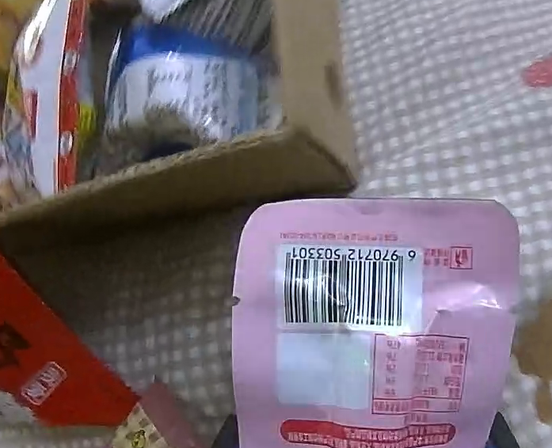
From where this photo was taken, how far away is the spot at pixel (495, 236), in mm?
96 mm
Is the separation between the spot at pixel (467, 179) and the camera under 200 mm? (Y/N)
Y
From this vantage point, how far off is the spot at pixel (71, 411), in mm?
171 mm
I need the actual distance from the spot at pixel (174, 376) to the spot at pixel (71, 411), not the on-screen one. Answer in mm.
46 mm
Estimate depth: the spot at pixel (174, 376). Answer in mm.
177 mm
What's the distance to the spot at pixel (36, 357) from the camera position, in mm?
161 mm
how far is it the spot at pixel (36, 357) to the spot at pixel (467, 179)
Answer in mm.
170 mm
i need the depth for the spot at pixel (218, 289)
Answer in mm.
183 mm
